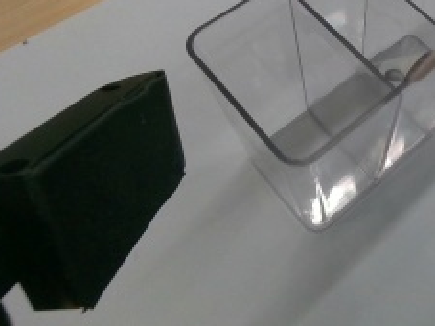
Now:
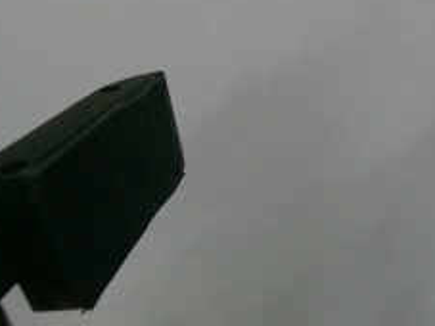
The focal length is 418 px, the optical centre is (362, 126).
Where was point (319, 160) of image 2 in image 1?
out of view
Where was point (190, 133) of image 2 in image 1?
out of view
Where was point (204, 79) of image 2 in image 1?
out of view
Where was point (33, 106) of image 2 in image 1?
out of view
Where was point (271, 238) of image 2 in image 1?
out of view
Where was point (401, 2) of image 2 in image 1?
out of view
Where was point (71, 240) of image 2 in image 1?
on the gripper
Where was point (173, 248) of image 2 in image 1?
out of view
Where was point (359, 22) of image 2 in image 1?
out of view
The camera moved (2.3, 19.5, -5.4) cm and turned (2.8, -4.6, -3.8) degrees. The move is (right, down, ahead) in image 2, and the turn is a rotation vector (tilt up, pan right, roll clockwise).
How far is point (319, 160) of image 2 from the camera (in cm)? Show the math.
Match in image 1: out of view, so can't triangulate
Estimated depth ~ 18.3 cm
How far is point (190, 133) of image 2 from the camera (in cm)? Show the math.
Match in image 1: out of view, so can't triangulate
Estimated depth ~ 19.0 cm
